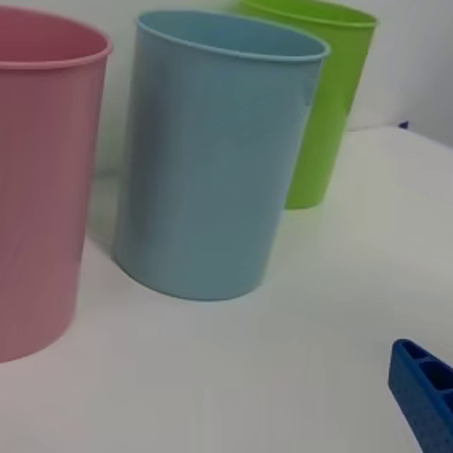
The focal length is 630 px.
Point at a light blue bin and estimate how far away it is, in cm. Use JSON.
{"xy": [214, 127], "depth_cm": 49.3}
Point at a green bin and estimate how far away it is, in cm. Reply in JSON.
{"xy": [347, 39], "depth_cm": 66.2}
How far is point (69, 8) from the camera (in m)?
0.636
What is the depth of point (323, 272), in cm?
63.1
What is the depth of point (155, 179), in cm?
53.1
